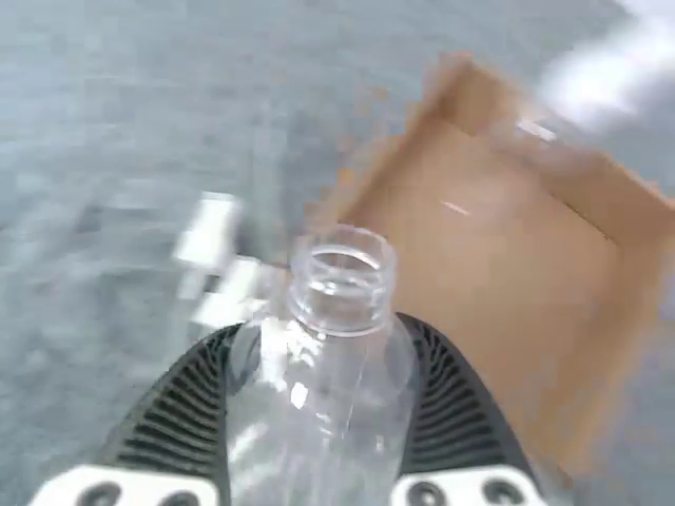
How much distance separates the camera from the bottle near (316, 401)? 10.7 cm.
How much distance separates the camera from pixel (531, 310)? 35.0 cm.
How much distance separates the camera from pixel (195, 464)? 8.4 cm.
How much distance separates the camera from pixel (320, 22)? 37.6 cm.
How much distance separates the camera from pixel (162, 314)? 28.5 cm.
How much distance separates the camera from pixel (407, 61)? 38.4 cm.
